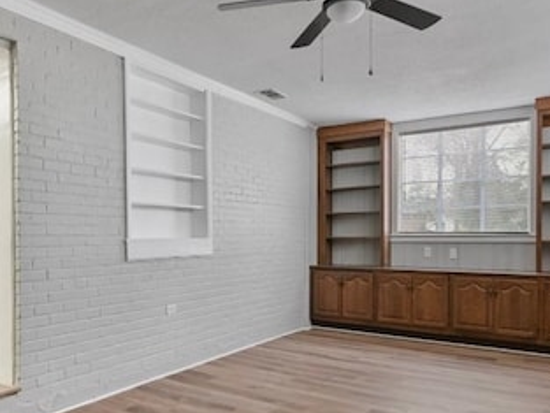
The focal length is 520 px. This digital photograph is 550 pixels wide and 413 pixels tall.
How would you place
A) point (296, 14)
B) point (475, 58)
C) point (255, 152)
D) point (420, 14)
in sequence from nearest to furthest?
point (420, 14)
point (296, 14)
point (475, 58)
point (255, 152)

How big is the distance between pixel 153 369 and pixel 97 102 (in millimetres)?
2199

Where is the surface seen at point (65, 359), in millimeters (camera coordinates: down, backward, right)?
(1058, -3375, -1450)

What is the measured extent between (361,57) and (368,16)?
0.81m

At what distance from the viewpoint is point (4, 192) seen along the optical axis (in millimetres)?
3170

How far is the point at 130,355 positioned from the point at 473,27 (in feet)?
11.4

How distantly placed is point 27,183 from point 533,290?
16.5 ft

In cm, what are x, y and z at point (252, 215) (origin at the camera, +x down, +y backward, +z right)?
(11, -577, -28)

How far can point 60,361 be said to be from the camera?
3.33m

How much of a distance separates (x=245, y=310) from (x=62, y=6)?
3.44 meters

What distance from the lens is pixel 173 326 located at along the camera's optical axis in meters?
4.45

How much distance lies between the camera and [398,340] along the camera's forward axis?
6.24m

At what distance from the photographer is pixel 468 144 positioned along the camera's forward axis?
6658 millimetres

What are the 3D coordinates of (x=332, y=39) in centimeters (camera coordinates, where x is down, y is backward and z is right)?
(-123, -411, 40)

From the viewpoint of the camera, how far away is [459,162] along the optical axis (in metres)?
6.68

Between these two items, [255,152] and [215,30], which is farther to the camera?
[255,152]

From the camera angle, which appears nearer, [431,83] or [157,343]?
[157,343]

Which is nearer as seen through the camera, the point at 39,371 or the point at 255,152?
the point at 39,371

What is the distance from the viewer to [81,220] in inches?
140

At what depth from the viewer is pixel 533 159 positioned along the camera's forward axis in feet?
20.4

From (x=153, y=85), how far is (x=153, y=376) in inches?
100

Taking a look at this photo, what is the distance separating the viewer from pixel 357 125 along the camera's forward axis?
276 inches

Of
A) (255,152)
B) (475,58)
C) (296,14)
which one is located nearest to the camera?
(296,14)
